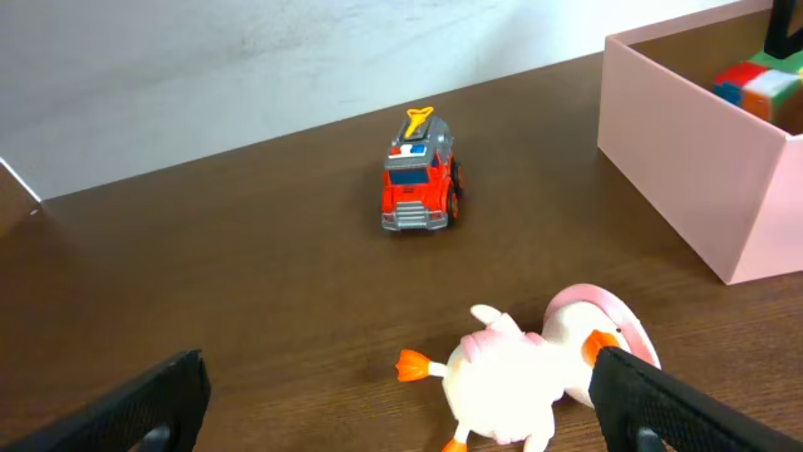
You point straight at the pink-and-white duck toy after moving 60 millimetres right and 73 millimetres down.
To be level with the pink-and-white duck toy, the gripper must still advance 72 millimetres.
